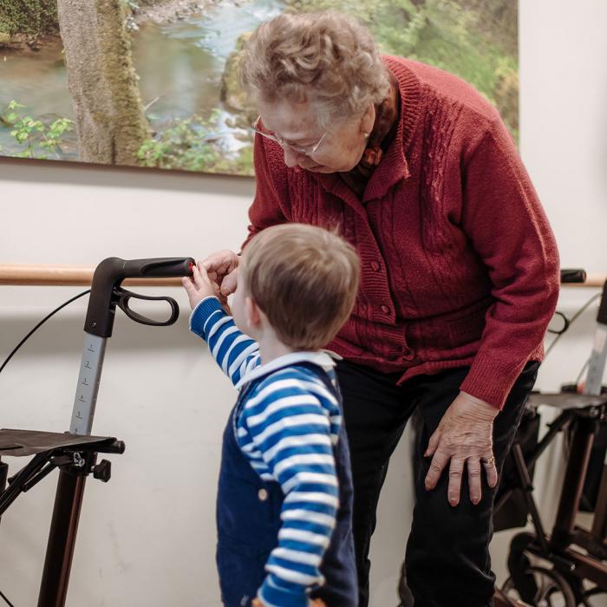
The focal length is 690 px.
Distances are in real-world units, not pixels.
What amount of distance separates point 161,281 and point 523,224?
0.76 m

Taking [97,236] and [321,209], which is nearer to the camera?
[321,209]

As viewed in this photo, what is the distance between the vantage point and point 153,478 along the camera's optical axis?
1615mm

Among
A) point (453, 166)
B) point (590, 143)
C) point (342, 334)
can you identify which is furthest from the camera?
point (590, 143)

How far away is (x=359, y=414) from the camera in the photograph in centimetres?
119

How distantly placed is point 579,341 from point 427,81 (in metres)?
1.49

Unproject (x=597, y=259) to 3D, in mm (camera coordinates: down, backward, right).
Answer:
(-146, -2283, 980)

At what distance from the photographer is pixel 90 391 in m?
1.14

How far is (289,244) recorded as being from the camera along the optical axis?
840 millimetres

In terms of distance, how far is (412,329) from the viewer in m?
1.16

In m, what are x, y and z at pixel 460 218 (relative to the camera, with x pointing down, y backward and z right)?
(-0.13, -1.07, 0.24)

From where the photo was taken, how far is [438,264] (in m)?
1.10

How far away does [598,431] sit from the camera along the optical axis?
2.15 meters

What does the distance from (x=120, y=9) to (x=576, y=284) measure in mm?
1494

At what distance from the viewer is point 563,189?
2182 mm

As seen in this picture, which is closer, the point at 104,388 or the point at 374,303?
the point at 374,303

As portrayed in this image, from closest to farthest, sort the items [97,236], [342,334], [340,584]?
[340,584] < [342,334] < [97,236]

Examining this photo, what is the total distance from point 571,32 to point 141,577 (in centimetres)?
200

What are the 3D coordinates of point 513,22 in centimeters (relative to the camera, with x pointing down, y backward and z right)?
(-82, -201, 62)

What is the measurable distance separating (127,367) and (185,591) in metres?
0.59

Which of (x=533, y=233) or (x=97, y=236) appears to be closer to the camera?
(x=533, y=233)

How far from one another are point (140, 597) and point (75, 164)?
1.01m

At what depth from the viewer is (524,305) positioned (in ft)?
3.48
